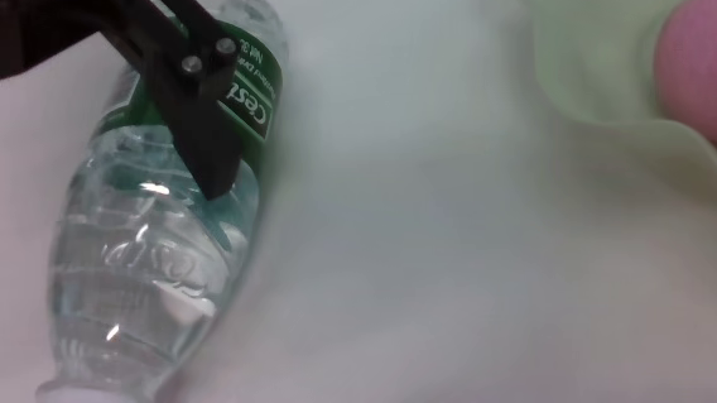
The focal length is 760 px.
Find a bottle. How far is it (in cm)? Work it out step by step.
Pixel: (147, 254)
Opposite edges: (74, 176), (252, 224)
Size in pixels = √((252 − 74)² + (224 − 176)²) = 184 px
Actual size ≈ 5.7 cm
Distance = focal length × actual size / size in pixels = 760 × 5.7 / 184 = 23.5 cm
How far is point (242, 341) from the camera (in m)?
0.256
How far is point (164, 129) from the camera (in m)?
0.243
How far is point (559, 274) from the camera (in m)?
0.263
